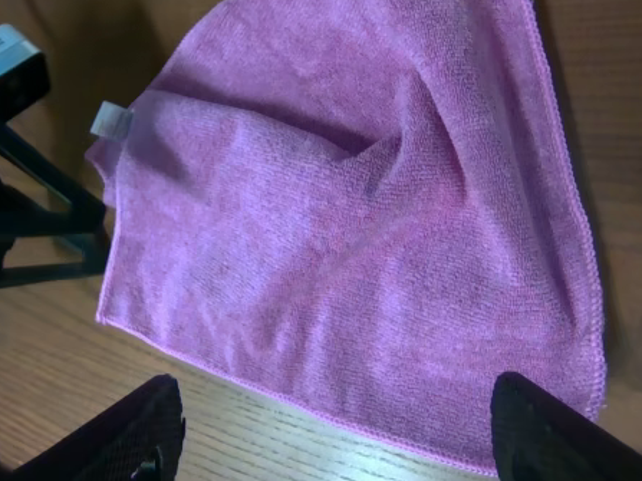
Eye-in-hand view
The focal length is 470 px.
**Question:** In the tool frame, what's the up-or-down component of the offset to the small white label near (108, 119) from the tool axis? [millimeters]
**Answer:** Up by 22 mm

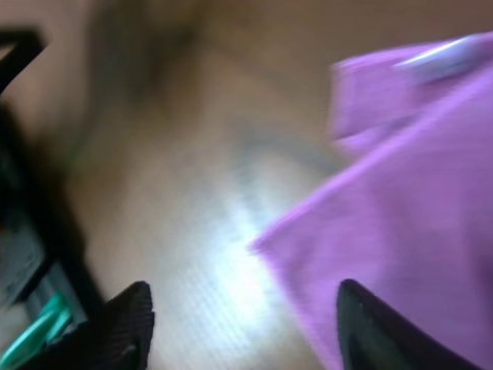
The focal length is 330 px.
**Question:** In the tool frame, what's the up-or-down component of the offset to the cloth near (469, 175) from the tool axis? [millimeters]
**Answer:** Up by 13 mm

